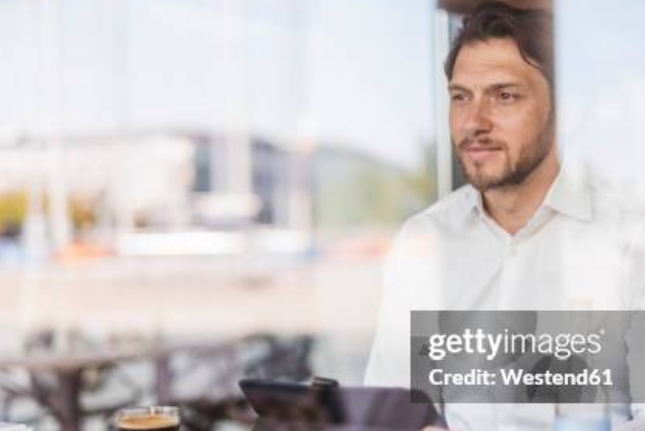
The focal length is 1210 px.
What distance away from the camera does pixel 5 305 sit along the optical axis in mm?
11745

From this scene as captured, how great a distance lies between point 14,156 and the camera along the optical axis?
11553mm

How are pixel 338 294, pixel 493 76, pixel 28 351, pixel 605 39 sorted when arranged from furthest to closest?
pixel 338 294, pixel 28 351, pixel 605 39, pixel 493 76

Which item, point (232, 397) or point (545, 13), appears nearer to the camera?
point (545, 13)

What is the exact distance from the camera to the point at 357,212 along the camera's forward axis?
650 centimetres

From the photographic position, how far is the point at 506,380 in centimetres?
246

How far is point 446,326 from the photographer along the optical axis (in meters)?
2.76

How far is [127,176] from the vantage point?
37.8 feet

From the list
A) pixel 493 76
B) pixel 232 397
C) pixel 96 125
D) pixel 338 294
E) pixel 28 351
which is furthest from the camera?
pixel 96 125

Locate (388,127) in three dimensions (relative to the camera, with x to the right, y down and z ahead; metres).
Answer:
(0.39, -0.52, 7.13)

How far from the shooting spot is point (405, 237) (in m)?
3.15

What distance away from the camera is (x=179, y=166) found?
437 inches

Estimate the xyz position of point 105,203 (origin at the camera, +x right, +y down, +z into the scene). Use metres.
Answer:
(-2.08, -0.12, 11.58)

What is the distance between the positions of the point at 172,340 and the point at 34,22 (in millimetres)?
3550

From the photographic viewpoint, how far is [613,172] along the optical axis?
3.42m

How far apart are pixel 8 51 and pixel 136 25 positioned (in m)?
1.22

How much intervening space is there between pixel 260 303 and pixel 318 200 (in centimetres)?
183

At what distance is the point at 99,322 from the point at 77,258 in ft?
2.13

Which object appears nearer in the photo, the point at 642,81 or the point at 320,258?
the point at 642,81

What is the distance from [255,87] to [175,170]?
1.10 metres

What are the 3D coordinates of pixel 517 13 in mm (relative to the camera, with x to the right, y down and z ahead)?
(464, -481, 2882)

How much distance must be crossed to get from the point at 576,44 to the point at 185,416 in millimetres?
2800

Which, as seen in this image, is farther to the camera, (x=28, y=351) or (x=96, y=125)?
(x=96, y=125)
